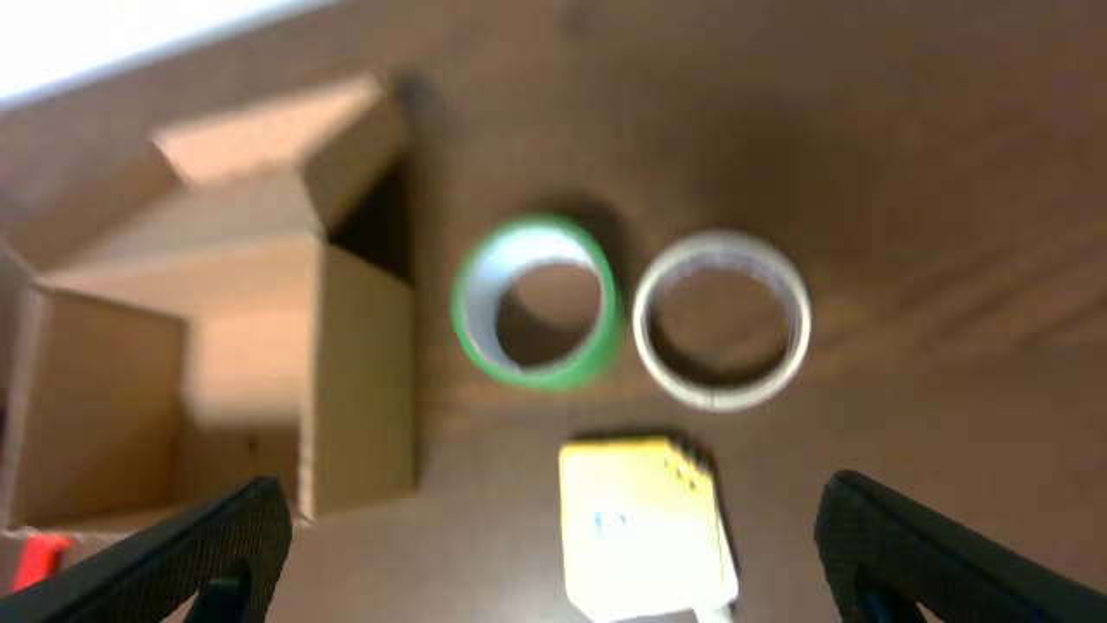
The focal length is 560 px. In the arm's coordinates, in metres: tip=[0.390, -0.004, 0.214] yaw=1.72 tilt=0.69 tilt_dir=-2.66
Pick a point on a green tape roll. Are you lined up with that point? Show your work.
Green tape roll: pixel (540, 241)
Going straight down, the gripper lands at: (653, 461)
Error right in the picture: about -0.056 m
Error up in the picture: about 0.118 m
Picture right, in the arm's axes = (cos(yaw), sin(yaw)) = (cos(1.72), sin(1.72)) = (-0.149, 0.989)
Picture up, in the arm's axes = (-sin(yaw), cos(yaw)) = (-0.989, -0.149)
Move = error right * picture right + error up * picture up = -0.056 * (-0.149, 0.989) + 0.118 * (-0.989, -0.149) = (-0.108, -0.073) m
Goal = tip + move = (0.390, -0.004) + (-0.108, -0.073) = (0.282, -0.077) m
Length of the move = sqrt((-0.108)^2 + (-0.073)^2) = 0.130 m
Lined up (within 0.02 m)? 0.130 >= 0.02, so no
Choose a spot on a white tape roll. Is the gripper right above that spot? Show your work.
White tape roll: pixel (713, 250)
Going straight down, the gripper lands at: (653, 461)
Error right in the picture: about 0.036 m
Error up in the picture: about 0.115 m
Picture right, in the arm's axes = (cos(yaw), sin(yaw)) = (cos(1.72), sin(1.72)) = (-0.149, 0.989)
Picture up, in the arm's axes = (-sin(yaw), cos(yaw)) = (-0.989, -0.149)
Move = error right * picture right + error up * picture up = 0.036 * (-0.149, 0.989) + 0.115 * (-0.989, -0.149) = (-0.119, 0.018) m
Goal = tip + move = (0.390, -0.004) + (-0.119, 0.018) = (0.271, 0.014) m
Length of the move = sqrt((-0.119)^2 + 0.018^2) = 0.120 m
Lined up (within 0.02 m)? 0.120 >= 0.02, so no
